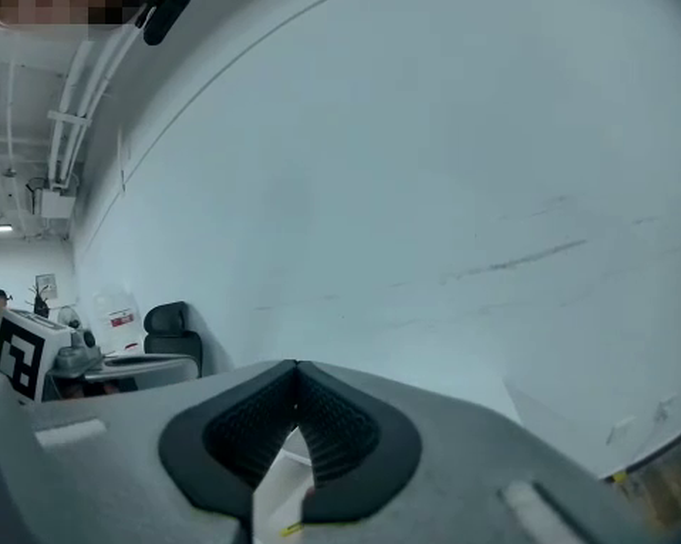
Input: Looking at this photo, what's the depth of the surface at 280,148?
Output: 64 centimetres.
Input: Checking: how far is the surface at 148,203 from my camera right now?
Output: 96 centimetres.
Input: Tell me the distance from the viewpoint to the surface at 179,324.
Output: 83 centimetres.
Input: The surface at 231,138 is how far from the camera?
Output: 70 centimetres.
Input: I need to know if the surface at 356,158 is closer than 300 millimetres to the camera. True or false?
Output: False.
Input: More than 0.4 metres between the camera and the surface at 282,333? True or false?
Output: True.
